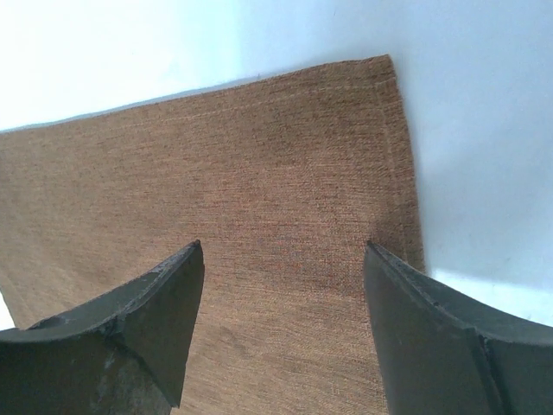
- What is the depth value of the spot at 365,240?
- About 5.9 inches from the camera.
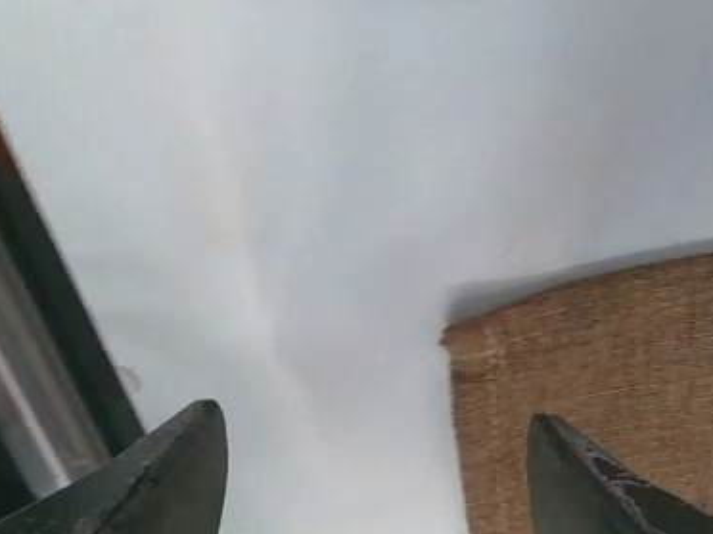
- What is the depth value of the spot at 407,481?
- About 7.4 inches from the camera.
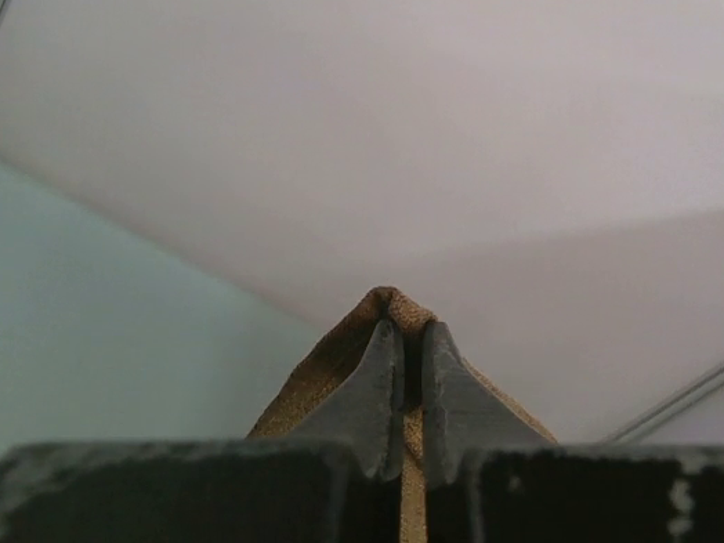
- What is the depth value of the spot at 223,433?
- About 29.1 inches from the camera.
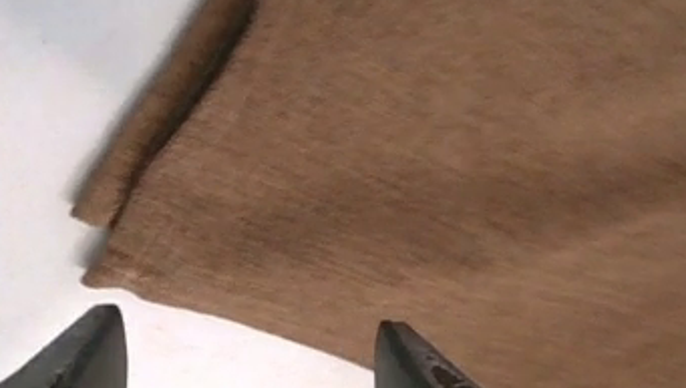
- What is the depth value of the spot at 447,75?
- About 8.0 inches from the camera.
